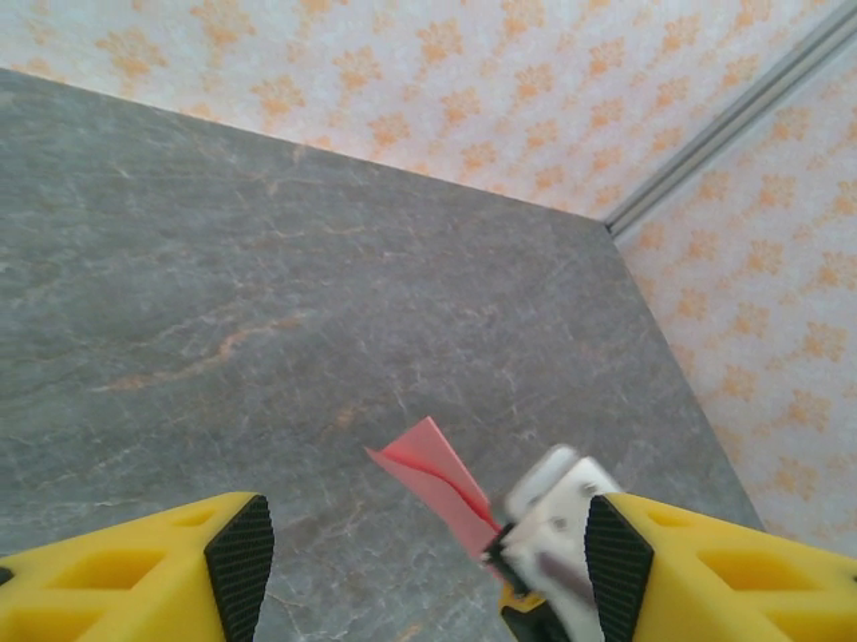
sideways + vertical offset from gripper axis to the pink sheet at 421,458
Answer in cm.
left by 0.4 / down by 12.4
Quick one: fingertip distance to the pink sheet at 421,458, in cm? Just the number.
20.4
